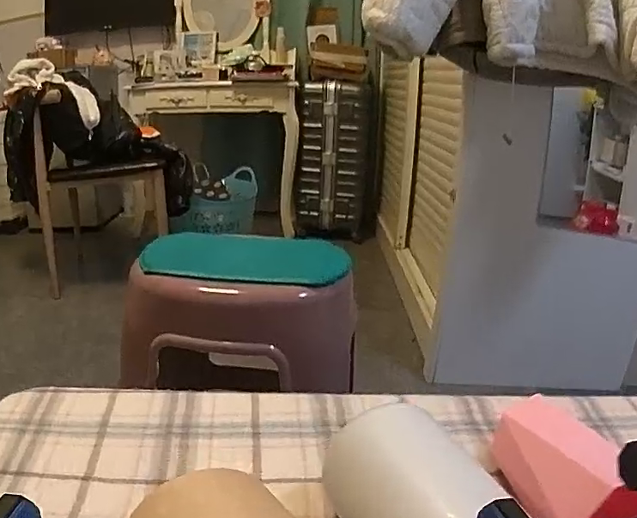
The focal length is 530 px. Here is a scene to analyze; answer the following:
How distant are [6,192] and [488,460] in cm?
264.5

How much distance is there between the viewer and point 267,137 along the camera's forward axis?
2.37 meters

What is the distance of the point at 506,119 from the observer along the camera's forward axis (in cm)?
108.7

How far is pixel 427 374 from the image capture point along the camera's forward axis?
1.35m

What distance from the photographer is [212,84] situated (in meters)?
2.15

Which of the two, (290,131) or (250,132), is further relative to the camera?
(250,132)

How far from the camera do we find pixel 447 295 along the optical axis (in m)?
1.23

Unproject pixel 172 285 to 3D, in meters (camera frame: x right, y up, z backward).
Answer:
(-0.194, -0.033, -0.686)

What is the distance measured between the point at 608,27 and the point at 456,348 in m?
0.84

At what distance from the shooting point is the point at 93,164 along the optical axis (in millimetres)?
1654

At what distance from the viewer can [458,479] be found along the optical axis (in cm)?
20.1

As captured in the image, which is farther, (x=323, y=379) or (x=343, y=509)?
(x=323, y=379)

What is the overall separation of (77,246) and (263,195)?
881mm

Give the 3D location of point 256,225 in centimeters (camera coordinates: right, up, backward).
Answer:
(-28.3, 15.6, -242.0)

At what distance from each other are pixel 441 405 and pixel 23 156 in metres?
1.67

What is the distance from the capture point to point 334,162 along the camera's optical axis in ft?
7.38

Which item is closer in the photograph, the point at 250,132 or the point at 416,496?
the point at 416,496
